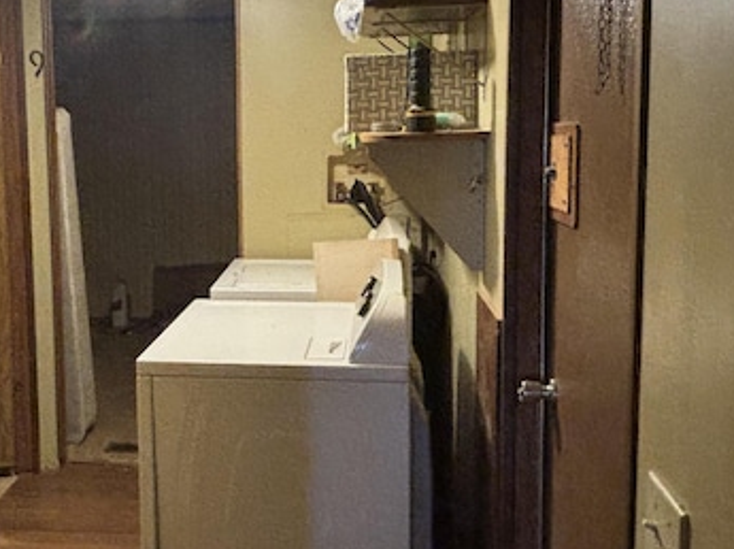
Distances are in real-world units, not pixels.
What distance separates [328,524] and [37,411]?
80.0 inches

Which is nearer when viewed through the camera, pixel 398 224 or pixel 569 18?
pixel 569 18

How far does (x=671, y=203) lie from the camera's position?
1000 millimetres

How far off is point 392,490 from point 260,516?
1.07ft

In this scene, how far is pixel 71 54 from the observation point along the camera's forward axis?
20.3ft

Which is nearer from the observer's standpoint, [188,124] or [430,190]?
[430,190]

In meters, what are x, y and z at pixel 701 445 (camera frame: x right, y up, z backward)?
(0.32, -0.16, -0.92)

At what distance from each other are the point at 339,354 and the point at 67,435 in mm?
2164

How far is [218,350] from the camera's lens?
90.2 inches

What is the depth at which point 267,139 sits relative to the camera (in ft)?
12.3

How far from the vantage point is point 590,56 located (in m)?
1.56

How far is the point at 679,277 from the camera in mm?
980

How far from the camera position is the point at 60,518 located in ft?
11.2

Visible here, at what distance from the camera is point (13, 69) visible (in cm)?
353

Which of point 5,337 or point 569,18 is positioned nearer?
point 569,18

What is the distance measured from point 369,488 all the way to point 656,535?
1.23 m

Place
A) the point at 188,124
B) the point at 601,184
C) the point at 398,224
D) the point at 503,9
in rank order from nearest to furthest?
the point at 601,184 < the point at 503,9 < the point at 398,224 < the point at 188,124

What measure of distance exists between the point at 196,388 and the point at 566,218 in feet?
3.29

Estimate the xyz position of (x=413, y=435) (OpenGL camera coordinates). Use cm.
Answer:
(11, -39, -229)

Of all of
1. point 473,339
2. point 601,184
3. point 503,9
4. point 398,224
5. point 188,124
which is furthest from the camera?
point 188,124

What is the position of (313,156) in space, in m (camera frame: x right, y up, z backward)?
(-0.23, 0.50, -3.77)

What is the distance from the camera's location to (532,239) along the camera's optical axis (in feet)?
6.24

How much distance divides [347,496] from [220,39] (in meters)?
4.67
